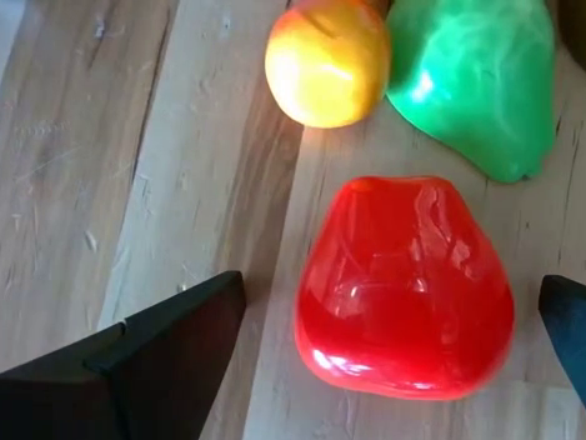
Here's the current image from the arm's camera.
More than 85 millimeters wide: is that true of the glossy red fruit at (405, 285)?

No.

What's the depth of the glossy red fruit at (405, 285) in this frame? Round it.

I'd say 9 centimeters.

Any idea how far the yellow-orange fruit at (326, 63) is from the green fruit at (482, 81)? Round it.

About 4 centimeters, straight-line.

